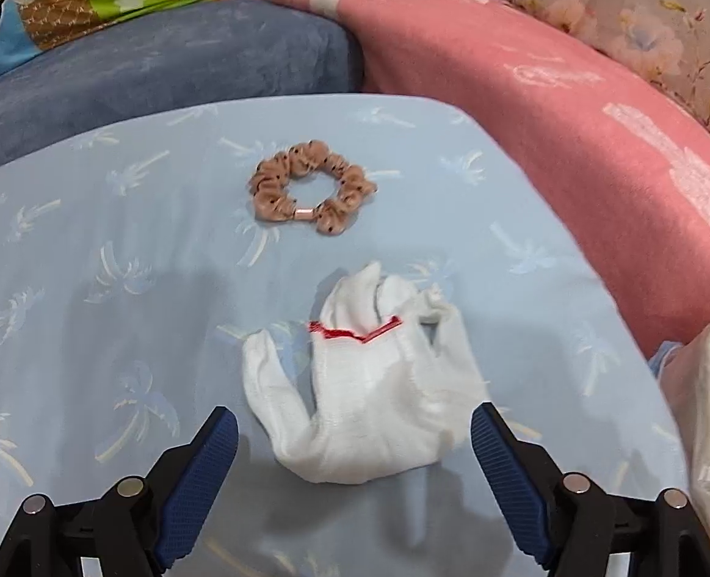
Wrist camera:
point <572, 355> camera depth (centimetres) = 19.3
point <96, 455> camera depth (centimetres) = 12.8
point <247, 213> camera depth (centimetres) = 22.0
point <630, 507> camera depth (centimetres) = 6.1
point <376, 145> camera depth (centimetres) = 28.1
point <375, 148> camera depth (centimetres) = 27.8
